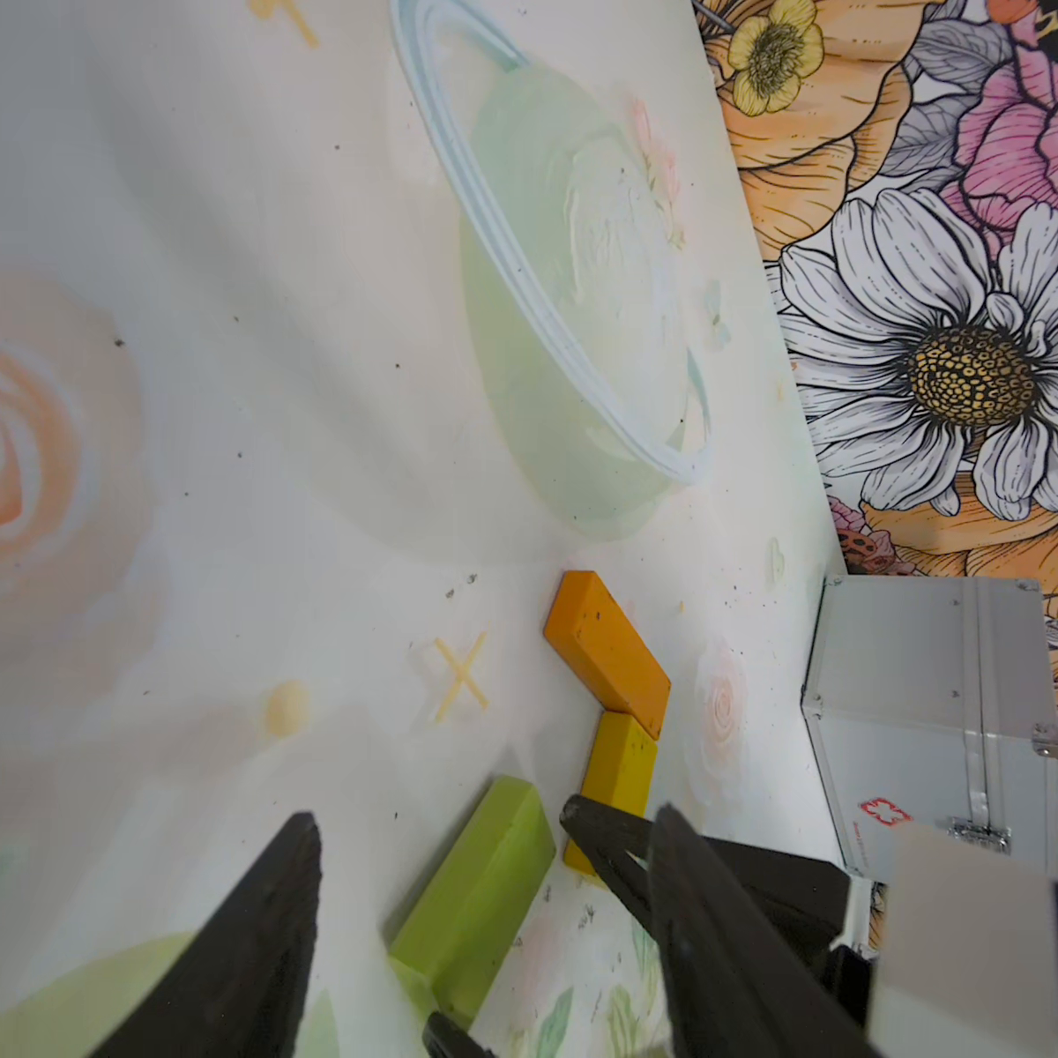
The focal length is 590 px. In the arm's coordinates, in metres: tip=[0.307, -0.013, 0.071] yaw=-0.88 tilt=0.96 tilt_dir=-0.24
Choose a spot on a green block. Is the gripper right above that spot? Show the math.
Green block: at (479, 888)
Going straight down, the gripper lands at: (271, 749)
Offset right in the picture ~ 0.059 m
Offset up in the picture ~ -0.050 m
Picture right, in the arm's axes = (cos(yaw), sin(yaw)) = (cos(-0.88), sin(-0.88)) = (0.637, -0.771)
Picture up, in the arm's axes = (-sin(yaw), cos(yaw)) = (0.771, 0.637)
Move = offset right * picture right + offset up * picture up = 0.059 * (0.637, -0.771) + (-0.050) * (0.771, 0.637) = (-0.001, -0.077) m
New position = tip + move = (0.307, -0.013) + (-0.001, -0.077) = (0.306, -0.090) m
Distance to move = sqrt((-0.001)**2 + (-0.077)**2) = 0.077 m
Lined up (within 0.02 m)? 0.077 >= 0.02, so no
